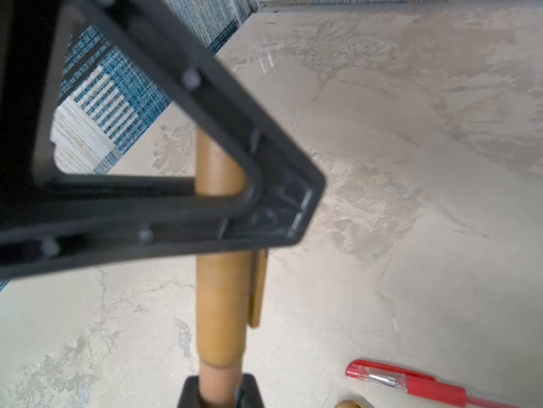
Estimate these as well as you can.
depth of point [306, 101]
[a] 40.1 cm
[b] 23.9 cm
a
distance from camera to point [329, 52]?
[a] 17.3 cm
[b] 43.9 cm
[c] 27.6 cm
b
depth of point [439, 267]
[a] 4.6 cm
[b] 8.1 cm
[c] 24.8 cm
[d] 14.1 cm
c
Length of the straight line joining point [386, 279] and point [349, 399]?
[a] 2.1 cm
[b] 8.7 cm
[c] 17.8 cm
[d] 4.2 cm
b
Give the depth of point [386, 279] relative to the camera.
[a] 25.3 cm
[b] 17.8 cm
a
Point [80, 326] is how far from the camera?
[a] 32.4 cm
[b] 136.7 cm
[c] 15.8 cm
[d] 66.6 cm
a
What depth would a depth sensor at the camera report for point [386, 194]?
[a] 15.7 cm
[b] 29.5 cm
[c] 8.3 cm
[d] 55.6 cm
b
